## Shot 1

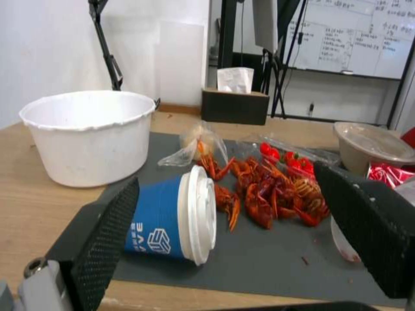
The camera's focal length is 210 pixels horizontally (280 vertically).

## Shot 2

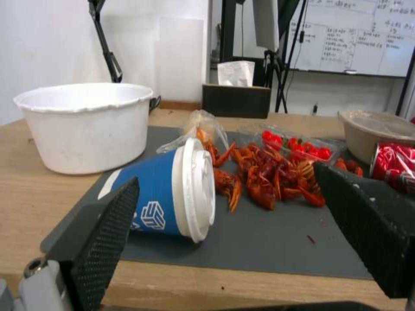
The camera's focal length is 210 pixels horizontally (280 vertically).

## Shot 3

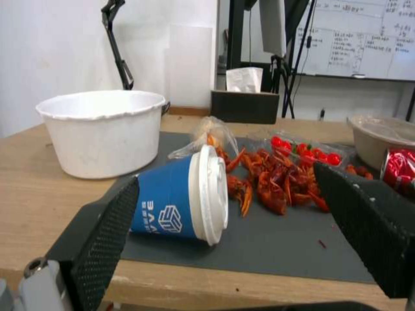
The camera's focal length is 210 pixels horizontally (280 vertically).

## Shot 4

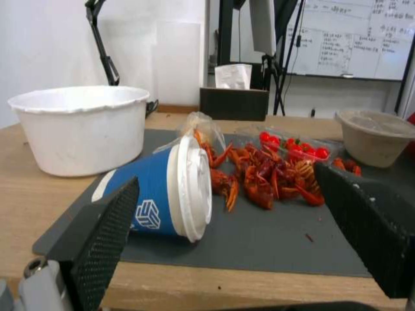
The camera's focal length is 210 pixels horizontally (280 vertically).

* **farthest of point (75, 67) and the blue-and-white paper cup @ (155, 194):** Point (75, 67)
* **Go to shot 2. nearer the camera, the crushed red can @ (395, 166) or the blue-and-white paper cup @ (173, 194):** The blue-and-white paper cup
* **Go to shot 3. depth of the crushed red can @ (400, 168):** 361 mm
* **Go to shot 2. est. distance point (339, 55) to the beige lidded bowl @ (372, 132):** 2413 mm
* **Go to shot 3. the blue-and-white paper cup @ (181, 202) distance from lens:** 220 mm
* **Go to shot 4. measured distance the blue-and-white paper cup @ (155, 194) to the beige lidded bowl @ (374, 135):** 418 mm
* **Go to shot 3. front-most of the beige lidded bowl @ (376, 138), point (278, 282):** Point (278, 282)
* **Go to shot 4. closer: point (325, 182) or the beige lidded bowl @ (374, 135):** Point (325, 182)
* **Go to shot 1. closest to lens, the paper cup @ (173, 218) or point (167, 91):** The paper cup @ (173, 218)
